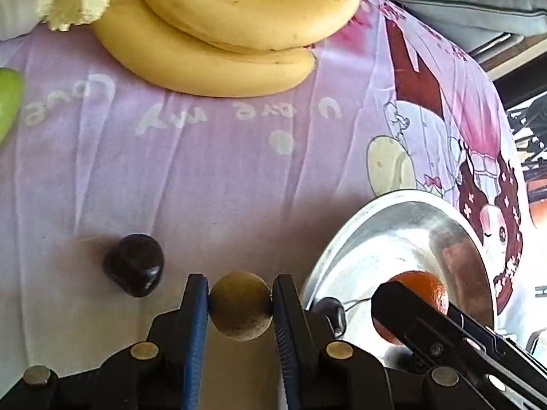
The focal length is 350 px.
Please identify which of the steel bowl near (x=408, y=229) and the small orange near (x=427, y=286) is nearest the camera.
The small orange.

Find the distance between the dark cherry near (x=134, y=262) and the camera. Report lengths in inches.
6.3 inches.

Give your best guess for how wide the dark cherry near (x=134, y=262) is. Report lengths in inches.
1.1 inches.

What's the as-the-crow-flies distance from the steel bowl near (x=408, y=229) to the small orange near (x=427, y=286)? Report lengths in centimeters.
12.1 centimeters.

